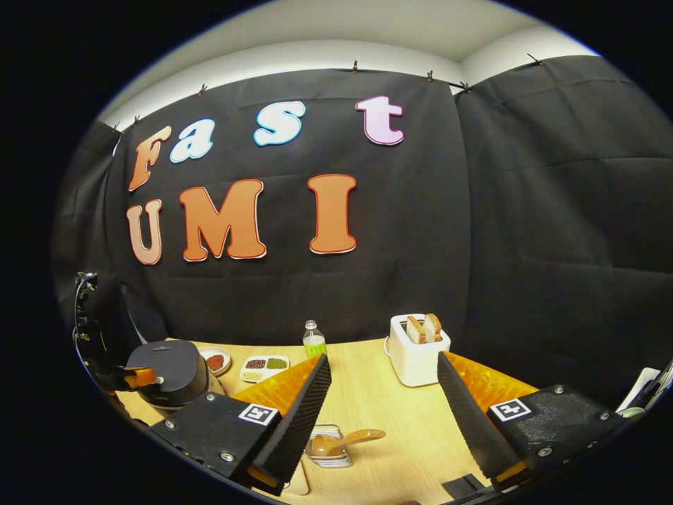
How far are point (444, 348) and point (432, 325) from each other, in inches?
~2.8 inches
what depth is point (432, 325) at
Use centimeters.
47.3 centimeters.
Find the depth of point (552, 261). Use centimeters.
It's 44.1 centimeters away.
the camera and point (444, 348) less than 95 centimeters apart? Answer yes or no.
yes
